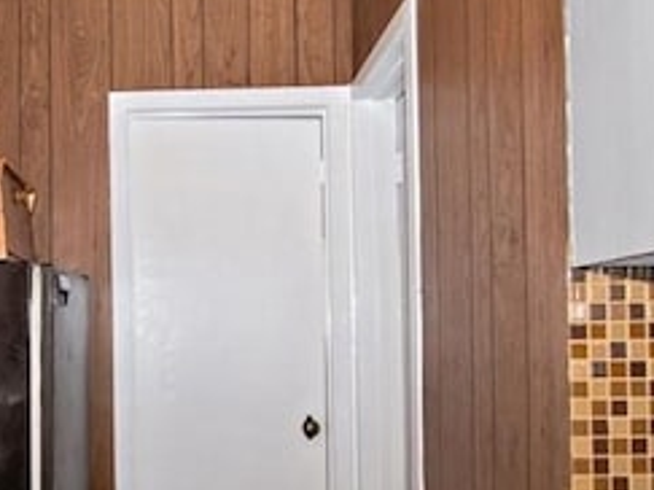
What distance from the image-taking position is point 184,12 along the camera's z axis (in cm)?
310

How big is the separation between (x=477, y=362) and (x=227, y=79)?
1633mm

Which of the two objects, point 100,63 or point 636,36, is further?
point 100,63

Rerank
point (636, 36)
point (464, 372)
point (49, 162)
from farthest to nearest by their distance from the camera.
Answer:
point (49, 162) > point (464, 372) > point (636, 36)

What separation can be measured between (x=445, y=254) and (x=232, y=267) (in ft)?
3.74

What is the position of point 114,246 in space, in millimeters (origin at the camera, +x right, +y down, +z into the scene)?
(-726, 3, 2984)

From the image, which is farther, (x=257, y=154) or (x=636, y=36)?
(x=257, y=154)

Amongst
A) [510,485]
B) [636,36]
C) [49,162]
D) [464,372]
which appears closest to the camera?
[636,36]

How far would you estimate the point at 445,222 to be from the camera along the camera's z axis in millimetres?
2131

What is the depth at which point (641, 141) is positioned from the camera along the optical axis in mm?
1215

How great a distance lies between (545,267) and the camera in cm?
152

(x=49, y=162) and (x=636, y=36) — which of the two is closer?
(x=636, y=36)

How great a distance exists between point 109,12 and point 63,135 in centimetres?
45

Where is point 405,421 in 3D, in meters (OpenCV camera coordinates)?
(0.24, 0.58, 2.96)

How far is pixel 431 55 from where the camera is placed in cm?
224

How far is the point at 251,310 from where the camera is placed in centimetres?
310

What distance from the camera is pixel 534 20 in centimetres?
160

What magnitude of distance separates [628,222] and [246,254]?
198 centimetres

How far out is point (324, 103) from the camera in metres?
3.14

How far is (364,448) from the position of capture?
300 cm

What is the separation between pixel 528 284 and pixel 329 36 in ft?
5.99

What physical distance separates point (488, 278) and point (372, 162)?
1.36 m

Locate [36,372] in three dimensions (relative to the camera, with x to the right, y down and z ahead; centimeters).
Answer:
(-72, 32, 212)
